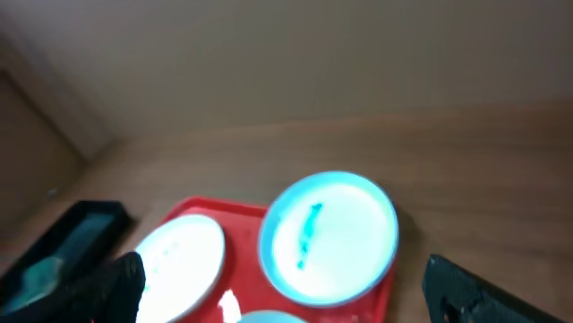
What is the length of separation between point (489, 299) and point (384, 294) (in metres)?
0.28

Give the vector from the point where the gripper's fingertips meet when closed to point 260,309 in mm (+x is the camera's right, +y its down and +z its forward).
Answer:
(-30, 152, 269)

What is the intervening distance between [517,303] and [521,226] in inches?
13.83

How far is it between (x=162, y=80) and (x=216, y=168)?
0.894 feet

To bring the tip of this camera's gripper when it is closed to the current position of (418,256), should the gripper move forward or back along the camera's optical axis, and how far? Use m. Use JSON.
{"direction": "forward", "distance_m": 0.252}

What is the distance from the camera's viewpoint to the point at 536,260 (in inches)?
11.86

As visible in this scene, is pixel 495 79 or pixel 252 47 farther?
pixel 252 47

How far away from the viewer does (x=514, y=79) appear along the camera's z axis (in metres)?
0.45

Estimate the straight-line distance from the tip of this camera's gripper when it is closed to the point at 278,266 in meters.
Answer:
0.31

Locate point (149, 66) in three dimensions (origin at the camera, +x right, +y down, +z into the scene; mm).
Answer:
(-326, -226, 699)

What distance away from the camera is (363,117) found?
58.8cm

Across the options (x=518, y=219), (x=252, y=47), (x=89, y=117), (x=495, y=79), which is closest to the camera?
(x=518, y=219)

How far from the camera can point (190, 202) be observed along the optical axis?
0.56m

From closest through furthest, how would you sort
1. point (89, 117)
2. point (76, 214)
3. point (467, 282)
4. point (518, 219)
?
point (467, 282) < point (518, 219) < point (76, 214) < point (89, 117)

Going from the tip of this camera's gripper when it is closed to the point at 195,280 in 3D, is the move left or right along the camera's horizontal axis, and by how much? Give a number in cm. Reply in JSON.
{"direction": "left", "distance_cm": 13.1}

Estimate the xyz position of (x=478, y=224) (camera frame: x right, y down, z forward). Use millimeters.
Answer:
(237, 78, 350)

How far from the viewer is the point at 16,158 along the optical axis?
2.633 ft

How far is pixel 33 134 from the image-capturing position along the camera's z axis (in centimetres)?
84.6

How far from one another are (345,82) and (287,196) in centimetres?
25.7

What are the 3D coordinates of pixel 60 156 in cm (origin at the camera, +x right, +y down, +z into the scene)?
(-69.9, -1.2, 90.0)

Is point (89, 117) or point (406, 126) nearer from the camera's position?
point (406, 126)

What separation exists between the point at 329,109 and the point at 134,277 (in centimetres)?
55.7

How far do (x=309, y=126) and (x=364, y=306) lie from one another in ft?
1.28

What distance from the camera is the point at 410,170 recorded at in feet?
1.47

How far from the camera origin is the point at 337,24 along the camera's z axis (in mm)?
482

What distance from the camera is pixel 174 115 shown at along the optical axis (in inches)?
31.35
